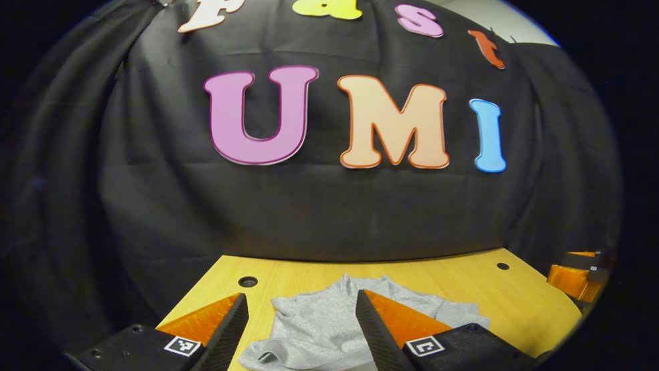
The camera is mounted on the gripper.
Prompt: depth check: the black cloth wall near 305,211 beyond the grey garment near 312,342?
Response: yes

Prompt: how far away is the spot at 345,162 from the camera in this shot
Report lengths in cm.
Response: 56.6 centimeters

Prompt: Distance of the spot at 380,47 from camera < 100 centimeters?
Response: yes

